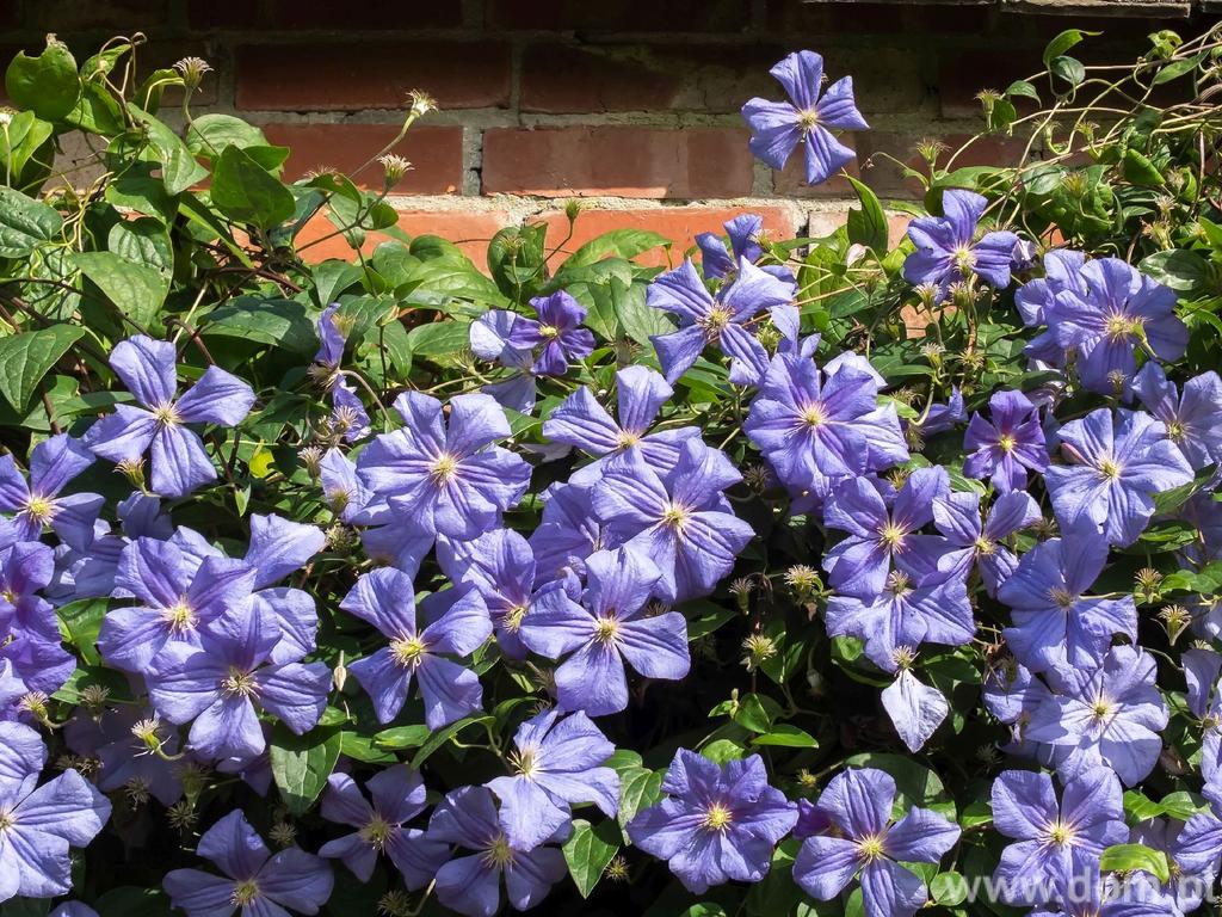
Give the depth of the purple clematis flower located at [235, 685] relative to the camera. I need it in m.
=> It's 1.41 m away.
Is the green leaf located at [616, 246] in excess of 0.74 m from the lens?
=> Yes
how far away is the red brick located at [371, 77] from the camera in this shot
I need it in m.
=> 1.83 m.
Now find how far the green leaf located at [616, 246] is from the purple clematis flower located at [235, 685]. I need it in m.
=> Looks like 0.50 m.
